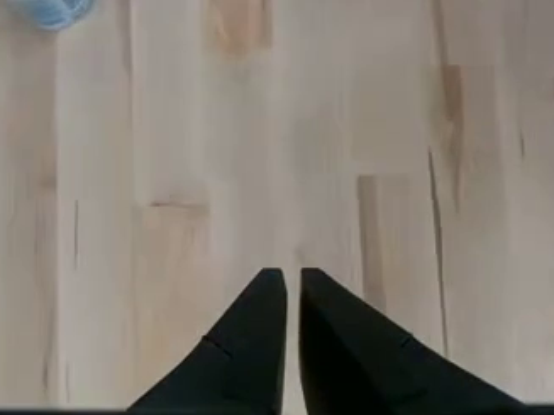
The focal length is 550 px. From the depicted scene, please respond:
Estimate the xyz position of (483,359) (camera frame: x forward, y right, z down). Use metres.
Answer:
(0.321, 0.117, 0.087)

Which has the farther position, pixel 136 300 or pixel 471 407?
pixel 136 300

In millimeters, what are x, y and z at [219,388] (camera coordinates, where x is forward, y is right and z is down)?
(61, -7, 20)

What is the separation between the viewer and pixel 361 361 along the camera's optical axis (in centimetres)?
6.9

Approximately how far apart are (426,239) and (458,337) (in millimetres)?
59

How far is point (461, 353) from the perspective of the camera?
0.32 meters

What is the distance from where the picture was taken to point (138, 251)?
0.32 metres

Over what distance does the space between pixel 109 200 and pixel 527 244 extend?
24.6 cm

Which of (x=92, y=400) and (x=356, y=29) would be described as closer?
(x=92, y=400)

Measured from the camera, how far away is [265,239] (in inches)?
12.71

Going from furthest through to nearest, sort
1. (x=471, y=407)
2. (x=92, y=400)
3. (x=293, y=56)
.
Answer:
(x=293, y=56), (x=92, y=400), (x=471, y=407)

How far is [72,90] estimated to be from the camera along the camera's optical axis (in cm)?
32.6

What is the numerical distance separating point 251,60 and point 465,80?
12.9 centimetres

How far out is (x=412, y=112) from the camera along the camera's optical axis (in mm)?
334

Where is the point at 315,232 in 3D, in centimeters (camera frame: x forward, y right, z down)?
(32.4, 2.2, 1.5)

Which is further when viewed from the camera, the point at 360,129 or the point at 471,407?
the point at 360,129

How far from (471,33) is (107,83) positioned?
0.22 metres

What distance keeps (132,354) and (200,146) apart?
127 mm

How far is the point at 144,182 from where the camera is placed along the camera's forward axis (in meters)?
0.32

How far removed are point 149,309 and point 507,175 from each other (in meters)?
0.22

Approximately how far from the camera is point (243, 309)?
0.09 m

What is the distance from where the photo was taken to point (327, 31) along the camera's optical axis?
33.6cm

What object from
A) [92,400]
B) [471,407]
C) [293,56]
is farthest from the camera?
[293,56]
